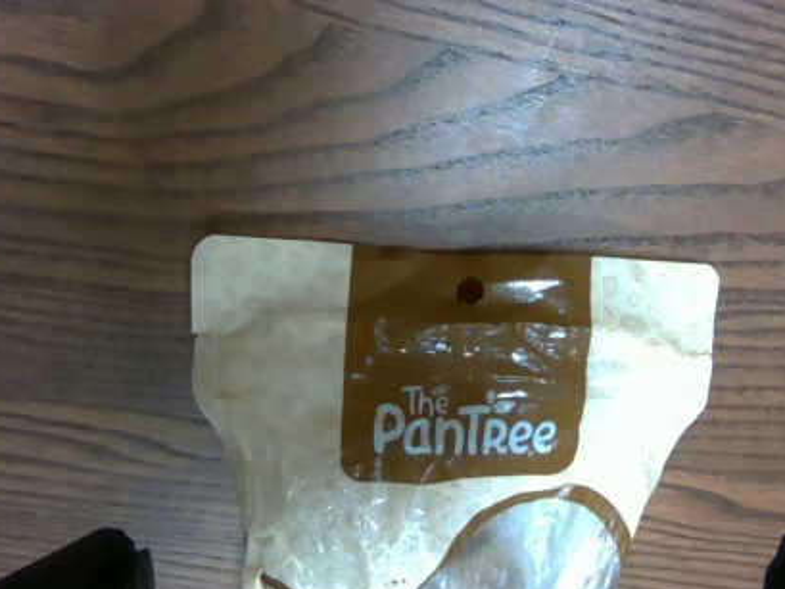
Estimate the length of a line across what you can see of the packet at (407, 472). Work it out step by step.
Actual size ≈ 13.3 cm
Endpoints: (235, 463), (653, 485)
Apparent size = √((653 − 235)² + (485 − 463)²) = 419 px
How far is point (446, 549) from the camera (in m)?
0.184
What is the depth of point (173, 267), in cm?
18.1
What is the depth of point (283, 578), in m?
0.188
